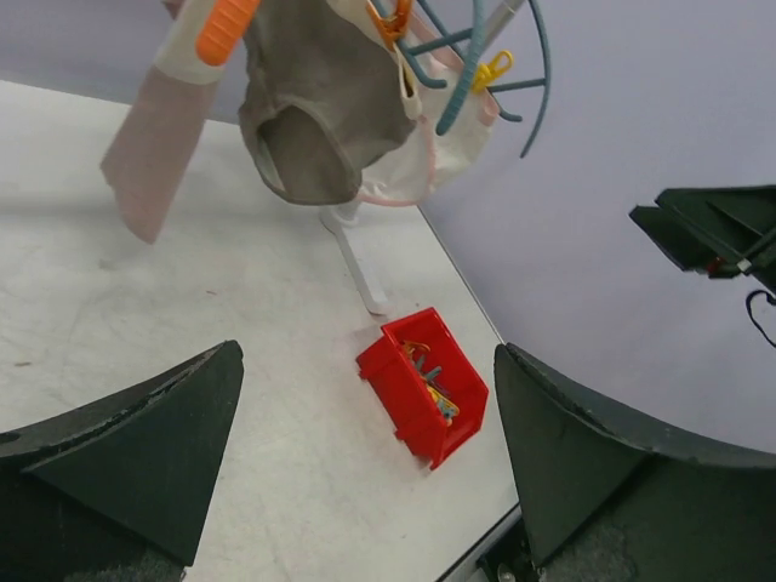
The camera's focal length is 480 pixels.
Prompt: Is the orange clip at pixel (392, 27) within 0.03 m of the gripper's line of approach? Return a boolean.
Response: True

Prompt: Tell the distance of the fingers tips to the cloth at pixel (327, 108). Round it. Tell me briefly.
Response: Distance is 0.33 m.

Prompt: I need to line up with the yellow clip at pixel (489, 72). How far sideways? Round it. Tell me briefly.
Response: It's 0.10 m to the right.

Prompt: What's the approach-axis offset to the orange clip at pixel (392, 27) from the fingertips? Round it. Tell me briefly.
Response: It's 0.30 m.

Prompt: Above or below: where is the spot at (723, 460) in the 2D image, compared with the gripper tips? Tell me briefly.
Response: In the 2D image, the spot at (723, 460) is below the gripper tips.

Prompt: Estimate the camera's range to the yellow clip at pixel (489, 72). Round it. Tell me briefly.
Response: Somewhere near 0.44 m.

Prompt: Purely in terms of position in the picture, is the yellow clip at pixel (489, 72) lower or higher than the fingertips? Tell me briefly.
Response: The yellow clip at pixel (489, 72) is higher in the picture.

